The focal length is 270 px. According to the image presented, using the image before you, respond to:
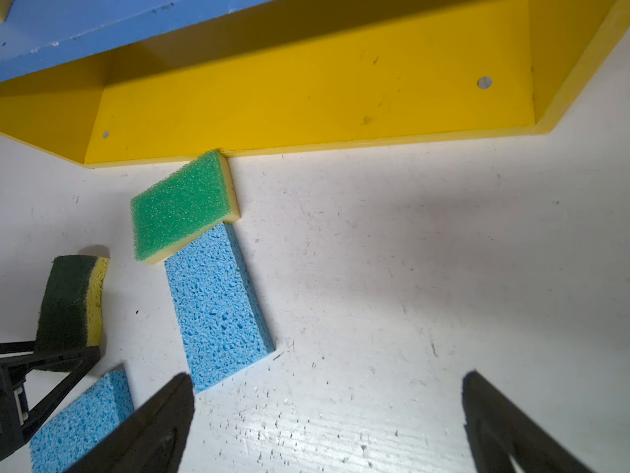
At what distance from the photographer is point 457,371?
0.179 meters

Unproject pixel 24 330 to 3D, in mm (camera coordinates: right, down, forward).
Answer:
(-361, 109, 364)

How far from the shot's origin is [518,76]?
0.611ft

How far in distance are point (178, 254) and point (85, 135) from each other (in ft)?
0.771

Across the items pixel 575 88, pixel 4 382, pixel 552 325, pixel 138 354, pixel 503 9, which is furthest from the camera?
pixel 138 354

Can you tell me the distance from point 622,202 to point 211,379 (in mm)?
314

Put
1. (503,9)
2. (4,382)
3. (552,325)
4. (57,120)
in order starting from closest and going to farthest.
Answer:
(552,325) < (503,9) < (4,382) < (57,120)

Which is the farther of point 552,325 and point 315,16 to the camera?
point 315,16

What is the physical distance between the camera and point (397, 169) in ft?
0.722

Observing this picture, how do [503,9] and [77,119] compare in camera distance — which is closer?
[503,9]

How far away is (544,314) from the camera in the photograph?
16.7 centimetres

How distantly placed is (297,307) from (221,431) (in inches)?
4.54

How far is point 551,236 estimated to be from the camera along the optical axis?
0.565 ft

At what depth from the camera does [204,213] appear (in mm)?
263

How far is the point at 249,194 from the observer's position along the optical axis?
27.2 centimetres

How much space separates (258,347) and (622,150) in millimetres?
283

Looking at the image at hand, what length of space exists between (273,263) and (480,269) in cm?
16.4

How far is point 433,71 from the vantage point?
21.1cm

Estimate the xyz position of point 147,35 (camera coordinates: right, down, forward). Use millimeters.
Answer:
(-89, -100, 148)

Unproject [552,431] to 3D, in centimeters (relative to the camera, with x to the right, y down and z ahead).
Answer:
(13.9, 10.7, 15.6)

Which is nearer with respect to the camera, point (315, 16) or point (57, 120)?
point (315, 16)

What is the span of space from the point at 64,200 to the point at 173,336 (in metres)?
0.268

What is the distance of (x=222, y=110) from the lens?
29.1 cm
